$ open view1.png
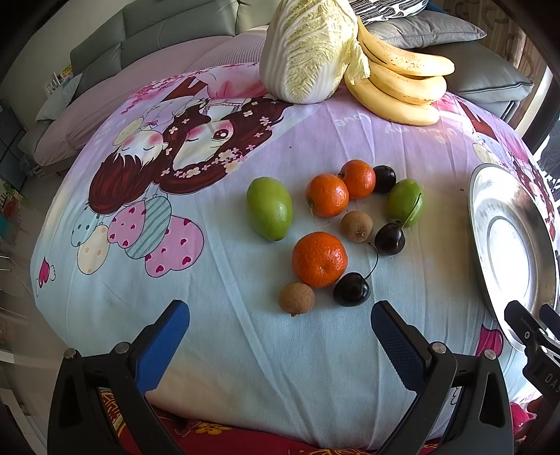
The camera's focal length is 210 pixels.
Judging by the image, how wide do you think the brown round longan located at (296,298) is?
0.026 meters

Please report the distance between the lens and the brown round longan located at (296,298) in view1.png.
0.144 meters

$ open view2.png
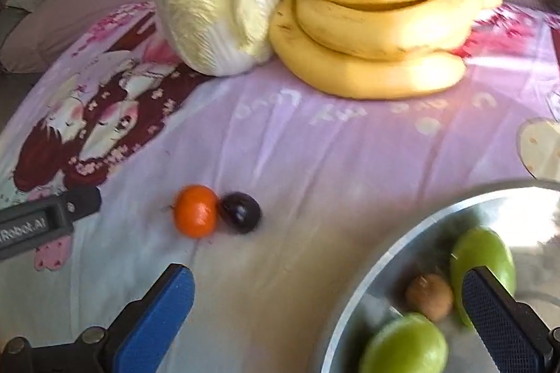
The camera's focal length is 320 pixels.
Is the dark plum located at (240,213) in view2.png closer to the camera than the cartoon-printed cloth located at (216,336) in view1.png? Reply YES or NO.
NO

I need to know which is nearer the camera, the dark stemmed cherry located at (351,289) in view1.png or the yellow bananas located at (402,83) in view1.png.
the dark stemmed cherry

